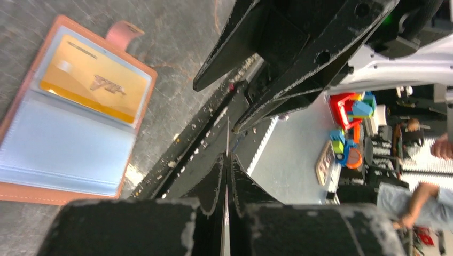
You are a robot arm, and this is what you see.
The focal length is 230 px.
0.09 m of clearance, enough for the tan credit card @ (85, 77)? Return a boolean.

True

